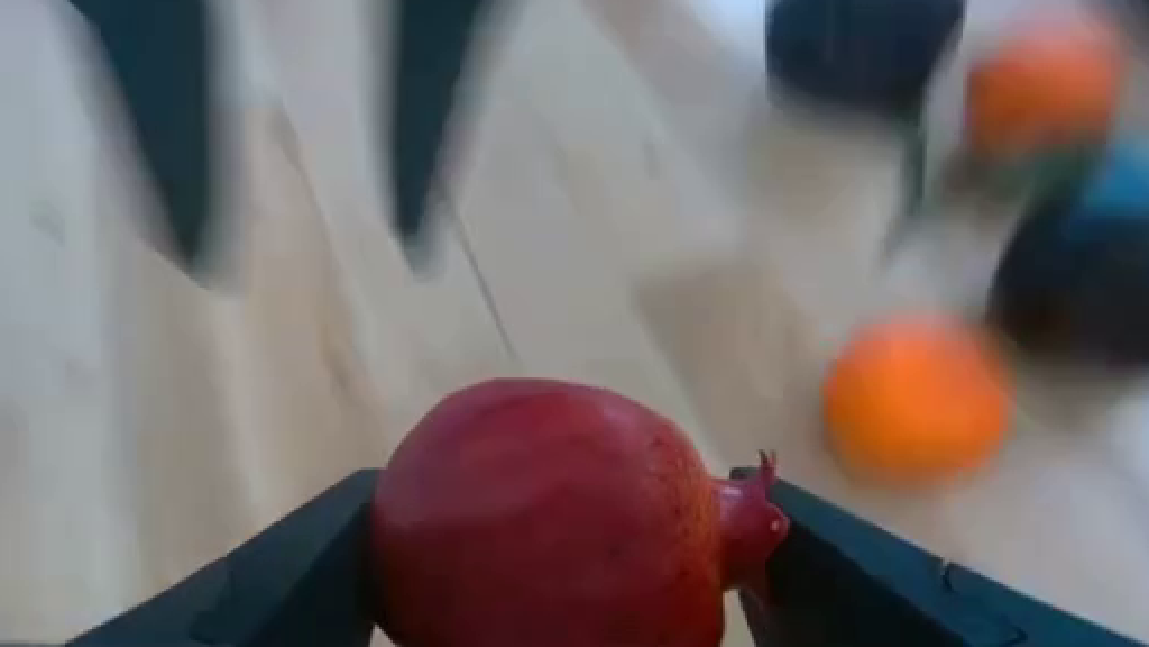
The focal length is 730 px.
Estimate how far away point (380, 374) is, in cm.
23.3
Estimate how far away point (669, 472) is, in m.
0.090
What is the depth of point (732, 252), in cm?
24.3
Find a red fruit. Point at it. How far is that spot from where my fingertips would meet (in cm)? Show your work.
Where the fingertips would meet: at (568, 503), depth ≈ 11.0 cm
Red fruit: at (564, 540), depth ≈ 8.7 cm
Forward = object depth − fingertip depth = 8.7 − 11.0 = -2.3 cm
Right of the fingertips ≈ -0.3 cm
Down from the fingertips ≈ 0.1 cm
Total distance = √(forward² + right² + down²) = √((-2.3)² + (-0.3)² + 0.1²) = 2.3 cm
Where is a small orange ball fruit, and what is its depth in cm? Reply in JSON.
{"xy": [1046, 84], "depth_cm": 22.0}
